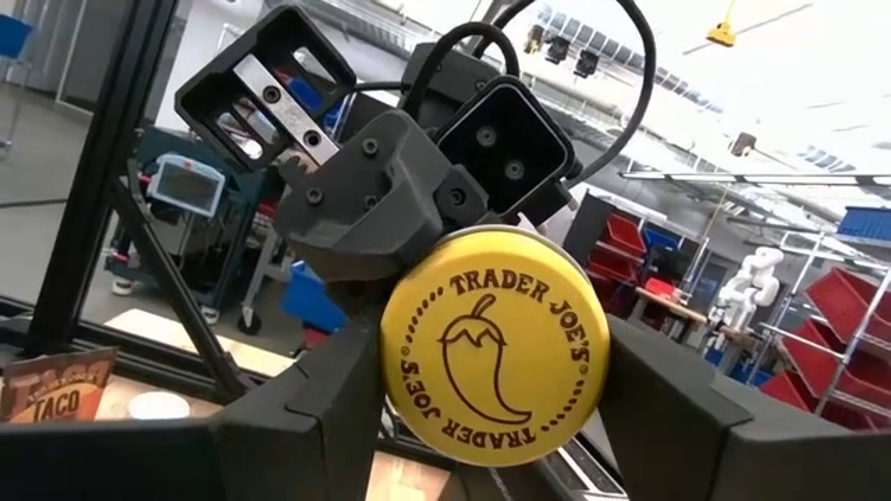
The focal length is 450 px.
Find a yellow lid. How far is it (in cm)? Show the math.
Pixel: (496, 341)
Opposite edges: (414, 432), (578, 267)
Size in pixels = √((578 - 414)² + (432 - 267)²) = 233 px
True size ≈ 4.7 cm
Depth = focal length × true size / size in pixels = 450 × 4.7 / 233 = 9.1 cm
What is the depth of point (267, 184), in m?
2.51
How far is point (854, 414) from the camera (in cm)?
238.3
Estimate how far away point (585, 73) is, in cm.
414.3
